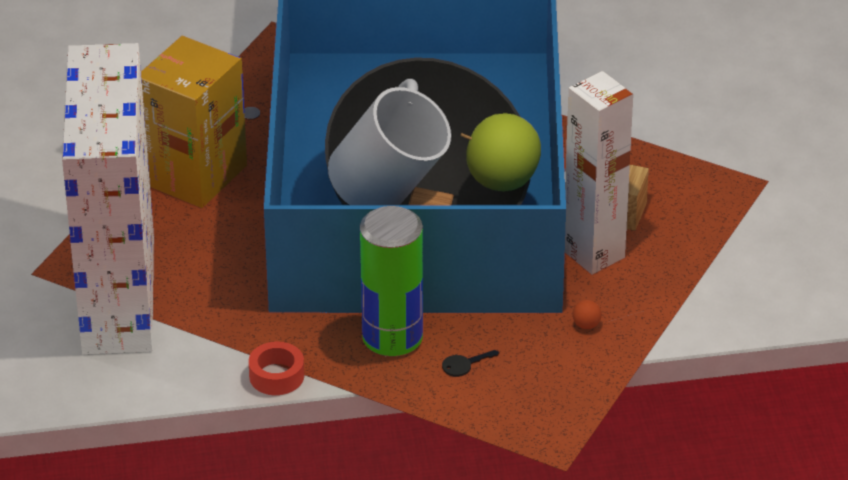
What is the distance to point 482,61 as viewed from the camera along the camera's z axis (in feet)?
9.77

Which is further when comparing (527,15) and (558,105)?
(527,15)

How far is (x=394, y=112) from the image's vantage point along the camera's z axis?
106.48 inches

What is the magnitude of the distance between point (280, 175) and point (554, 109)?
26.0cm

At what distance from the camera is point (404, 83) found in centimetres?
271.8

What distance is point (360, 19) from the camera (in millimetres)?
2961

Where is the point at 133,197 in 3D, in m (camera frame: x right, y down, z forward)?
(-0.243, -0.036, 2.552)

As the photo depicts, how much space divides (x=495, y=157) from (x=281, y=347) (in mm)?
255

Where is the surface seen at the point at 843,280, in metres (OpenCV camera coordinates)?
(0.376, 0.036, 2.737)

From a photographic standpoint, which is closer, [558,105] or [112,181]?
[112,181]

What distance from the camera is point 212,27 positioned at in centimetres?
302.7

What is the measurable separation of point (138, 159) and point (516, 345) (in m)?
0.38

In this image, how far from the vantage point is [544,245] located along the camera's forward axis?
2653 millimetres

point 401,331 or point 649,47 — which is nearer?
point 401,331

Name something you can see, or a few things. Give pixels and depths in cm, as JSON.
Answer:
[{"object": "box", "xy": [194, 120], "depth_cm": 274.8}, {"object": "mug", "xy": [390, 148], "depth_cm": 263.7}]

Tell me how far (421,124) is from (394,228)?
152 millimetres

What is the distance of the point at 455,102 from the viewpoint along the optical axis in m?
2.80

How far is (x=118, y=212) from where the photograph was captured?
2.56 m
